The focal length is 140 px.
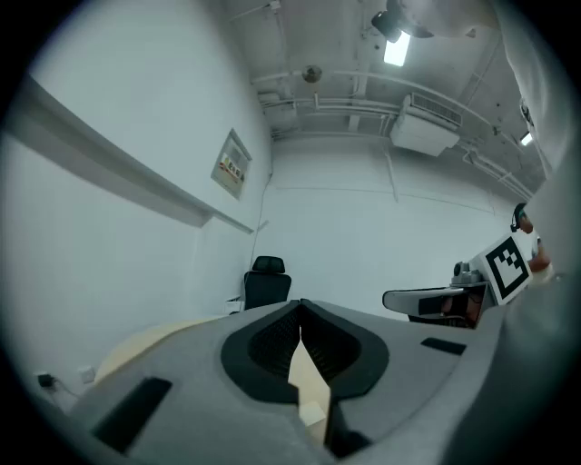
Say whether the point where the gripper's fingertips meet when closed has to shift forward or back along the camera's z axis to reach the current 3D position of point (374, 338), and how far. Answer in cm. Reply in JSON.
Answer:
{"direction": "back", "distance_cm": 5.9}

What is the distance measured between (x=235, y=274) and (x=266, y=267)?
340 mm

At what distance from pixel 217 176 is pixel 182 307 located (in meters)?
1.077

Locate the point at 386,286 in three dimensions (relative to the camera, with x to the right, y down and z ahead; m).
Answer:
(1.011, 0.596, 1.286)

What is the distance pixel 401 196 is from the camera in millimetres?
1507

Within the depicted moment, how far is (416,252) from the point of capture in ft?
4.295

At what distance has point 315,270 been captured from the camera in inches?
57.88

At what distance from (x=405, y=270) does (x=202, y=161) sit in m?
2.175

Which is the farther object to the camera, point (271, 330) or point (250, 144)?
point (250, 144)

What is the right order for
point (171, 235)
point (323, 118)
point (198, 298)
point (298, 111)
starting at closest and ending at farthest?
point (171, 235)
point (198, 298)
point (298, 111)
point (323, 118)

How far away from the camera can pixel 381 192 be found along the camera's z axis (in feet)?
5.146

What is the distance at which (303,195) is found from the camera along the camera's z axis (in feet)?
5.706

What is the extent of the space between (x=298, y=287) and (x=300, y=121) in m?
2.395

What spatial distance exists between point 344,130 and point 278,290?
261.2 cm

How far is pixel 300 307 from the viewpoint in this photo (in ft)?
0.328

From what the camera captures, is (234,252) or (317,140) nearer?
(234,252)

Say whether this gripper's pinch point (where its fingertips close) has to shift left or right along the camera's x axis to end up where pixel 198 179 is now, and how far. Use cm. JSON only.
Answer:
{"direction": "left", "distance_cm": 65.1}

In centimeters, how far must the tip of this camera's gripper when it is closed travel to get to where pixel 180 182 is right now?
93.4

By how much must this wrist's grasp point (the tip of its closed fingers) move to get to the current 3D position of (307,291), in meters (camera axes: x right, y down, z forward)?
(0.137, 0.588, 1.315)

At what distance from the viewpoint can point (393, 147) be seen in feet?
5.629

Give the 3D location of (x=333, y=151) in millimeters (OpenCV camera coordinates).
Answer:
(598, -1229, 1860)

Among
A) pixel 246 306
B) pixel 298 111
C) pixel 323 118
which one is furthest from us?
pixel 323 118

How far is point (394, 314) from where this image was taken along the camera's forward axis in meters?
1.185

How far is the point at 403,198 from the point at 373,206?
474 millimetres

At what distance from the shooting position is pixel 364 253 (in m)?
1.422

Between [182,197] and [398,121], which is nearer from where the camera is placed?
[182,197]

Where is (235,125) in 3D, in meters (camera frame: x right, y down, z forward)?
(-0.566, -1.034, 1.076)
